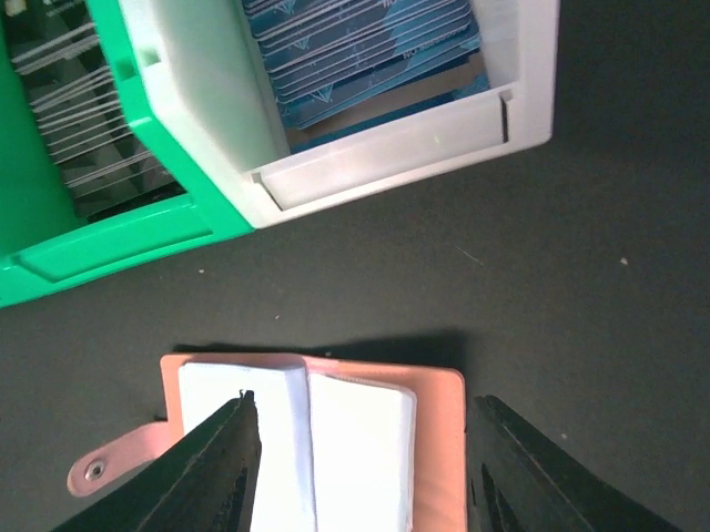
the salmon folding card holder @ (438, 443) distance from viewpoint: 20.6 centimetres
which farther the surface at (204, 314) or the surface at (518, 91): the surface at (204, 314)
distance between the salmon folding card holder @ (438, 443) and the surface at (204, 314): 13.5 centimetres
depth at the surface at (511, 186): 18.9 centimetres
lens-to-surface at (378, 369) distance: 20.2 centimetres
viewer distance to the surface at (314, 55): 18.1 centimetres
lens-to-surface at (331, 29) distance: 17.9 centimetres
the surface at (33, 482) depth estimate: 27.3 centimetres
